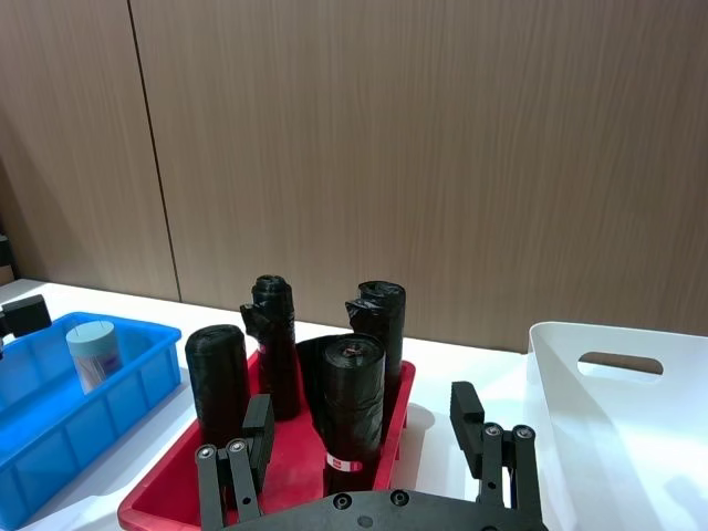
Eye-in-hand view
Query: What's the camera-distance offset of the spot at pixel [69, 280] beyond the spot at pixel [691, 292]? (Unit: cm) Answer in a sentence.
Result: The spot at pixel [69, 280] is more remote from the camera than the spot at pixel [691, 292] by 32.0 cm.
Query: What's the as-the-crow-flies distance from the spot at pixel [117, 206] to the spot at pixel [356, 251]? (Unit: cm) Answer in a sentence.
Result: Measured point to point, the spot at pixel [117, 206] and the spot at pixel [356, 251] are 42.5 cm apart.
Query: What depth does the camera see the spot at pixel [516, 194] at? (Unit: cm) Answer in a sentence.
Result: The spot at pixel [516, 194] has a depth from the camera of 53.7 cm.
